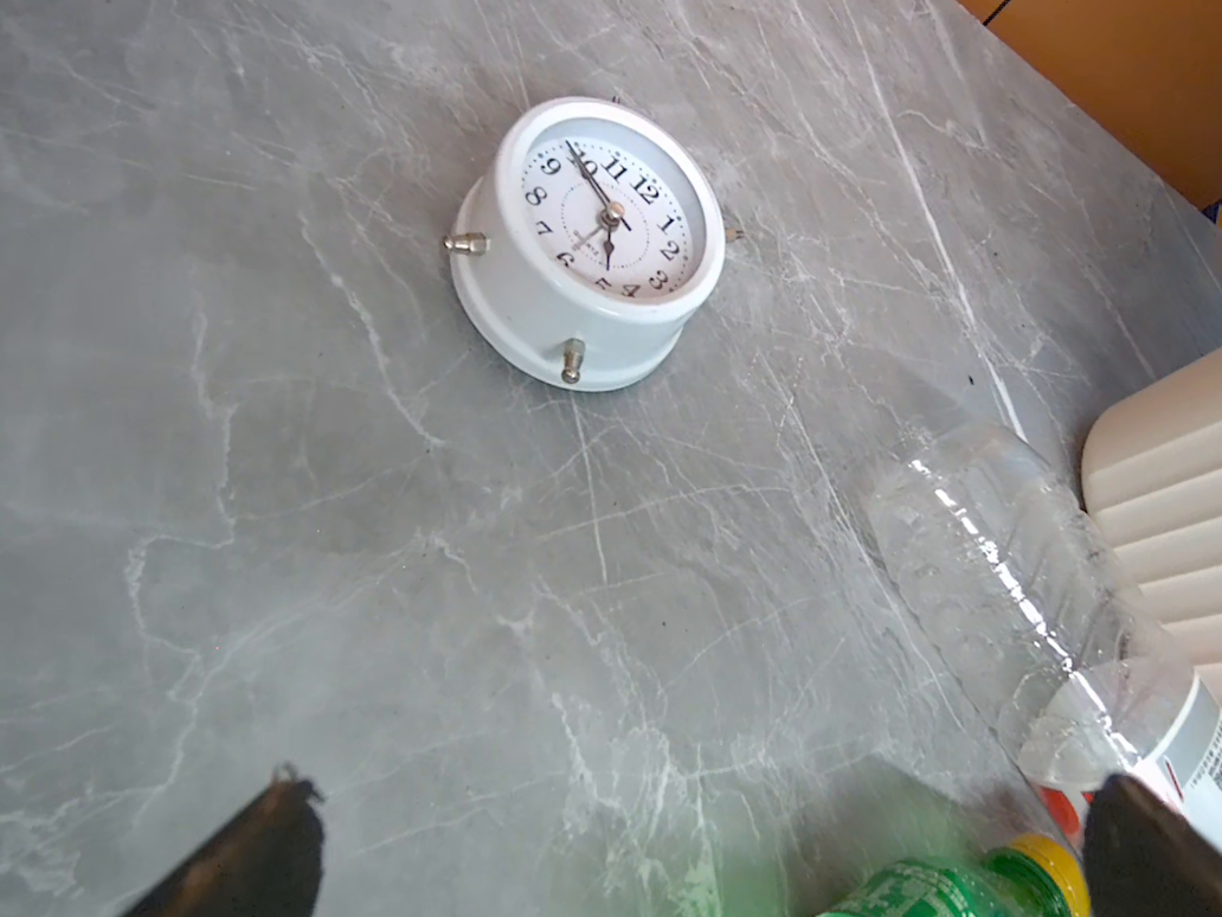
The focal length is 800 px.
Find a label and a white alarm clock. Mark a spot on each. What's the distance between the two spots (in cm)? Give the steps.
Label: pixel (912, 899), depth ≈ 22.1 cm
White alarm clock: pixel (587, 238), depth ≈ 26.0 cm
Difference in the image plane ≈ 20.2 cm
Depth difference = 26.0 - 22.1 = 3.9 cm
Straight-line distance = √(difference in the image plane² + depth difference²) = √(20.2² + 3.9²) = 20.6 cm
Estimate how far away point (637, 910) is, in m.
0.228
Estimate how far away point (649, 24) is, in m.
0.365
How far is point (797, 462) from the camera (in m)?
0.312
